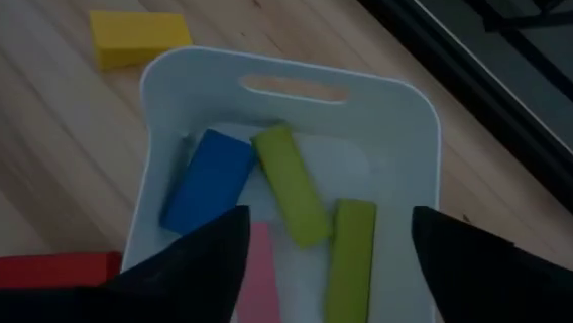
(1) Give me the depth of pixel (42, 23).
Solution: 0.237 meters
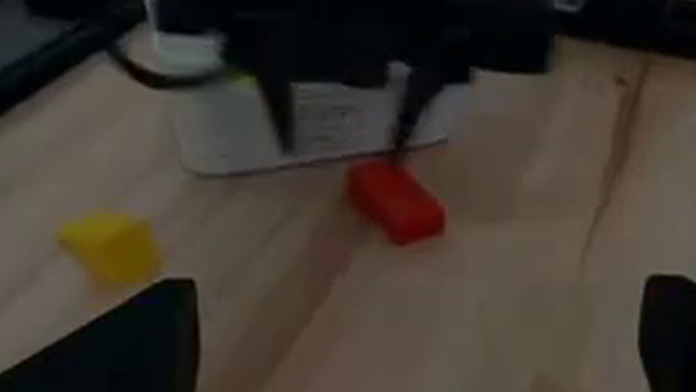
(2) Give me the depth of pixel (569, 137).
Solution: 0.569 meters
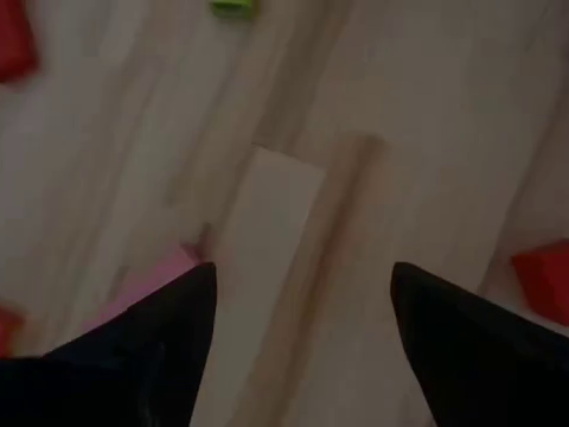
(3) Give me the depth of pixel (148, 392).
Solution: 0.062 meters
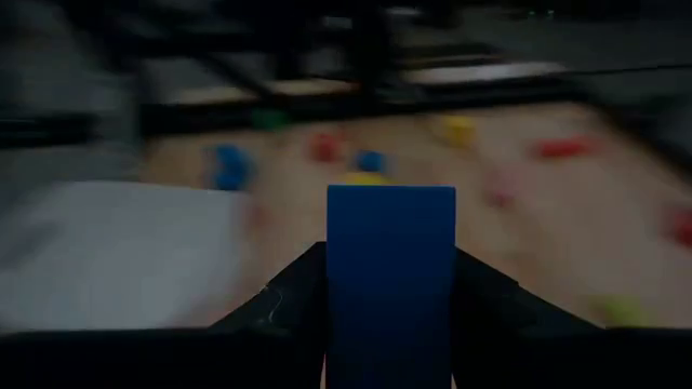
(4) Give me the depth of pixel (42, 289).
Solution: 0.271 meters
